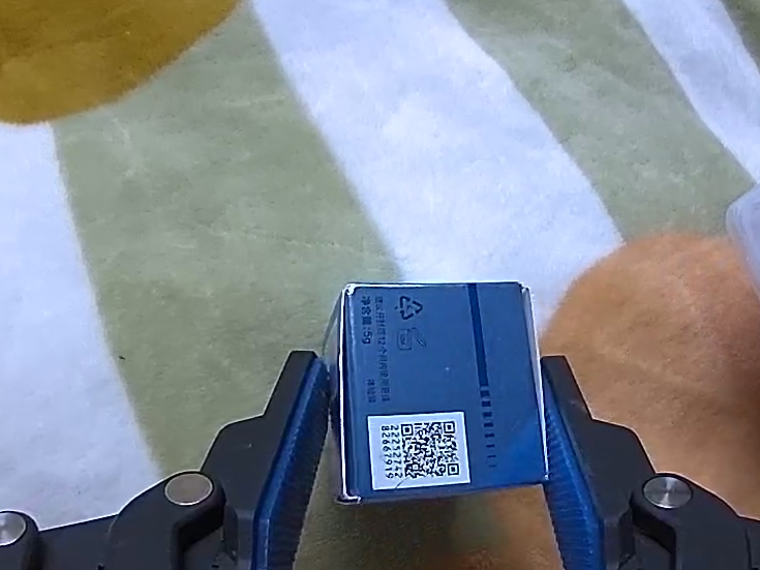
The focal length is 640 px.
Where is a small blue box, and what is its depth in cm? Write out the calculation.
Location: (436, 373)
Endpoints: (335, 394), (540, 380)
Apparent span = √((540 − 335)² + (394 − 380)²) = 205 px
Real span ≈ 3.5 cm
Depth = focal length × real span / apparent span = 640 × 3.5 / 205 = 10.9 cm
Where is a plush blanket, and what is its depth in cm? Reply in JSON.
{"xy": [34, 52], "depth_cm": 16.8}
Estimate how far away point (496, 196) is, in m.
0.18
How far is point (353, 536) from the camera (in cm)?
13.9
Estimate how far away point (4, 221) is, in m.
0.14
